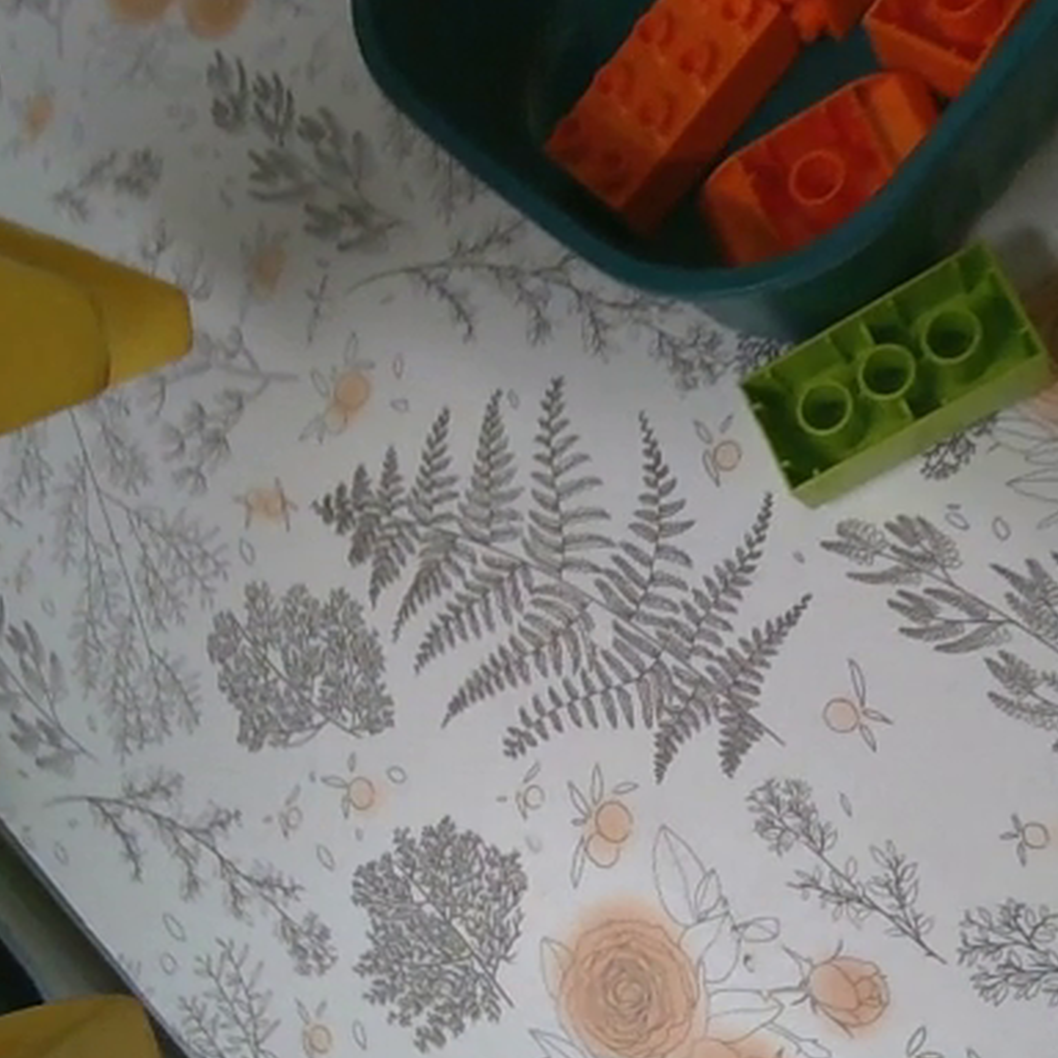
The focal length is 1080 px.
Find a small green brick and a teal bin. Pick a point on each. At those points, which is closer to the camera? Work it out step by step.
Small green brick: pixel (943, 354), depth: about 25.0 cm
Teal bin: pixel (480, 53), depth: about 28.6 cm
Depths: 25.0 < 28.6
Closer to the camera: small green brick
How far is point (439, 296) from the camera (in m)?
0.32
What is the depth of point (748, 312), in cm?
24.0
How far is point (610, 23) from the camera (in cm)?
30.1
